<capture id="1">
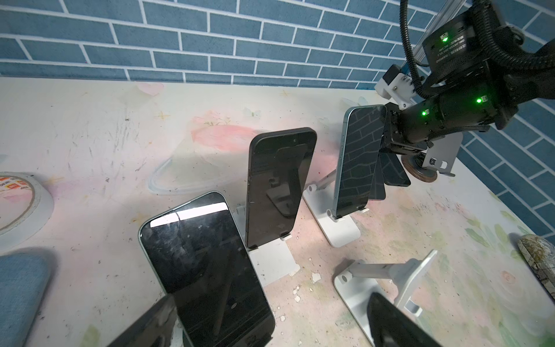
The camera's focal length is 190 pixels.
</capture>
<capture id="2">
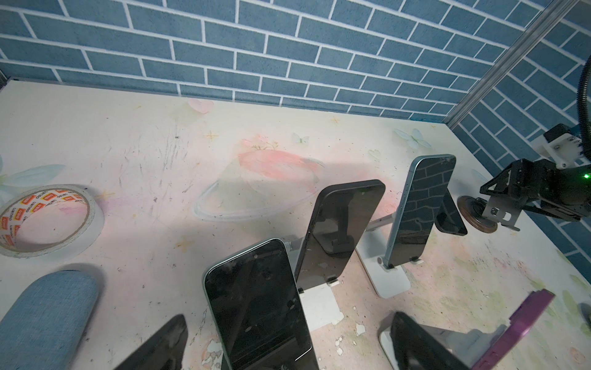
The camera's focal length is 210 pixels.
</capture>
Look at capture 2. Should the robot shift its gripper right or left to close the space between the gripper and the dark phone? right
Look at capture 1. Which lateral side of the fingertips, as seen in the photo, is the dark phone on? right
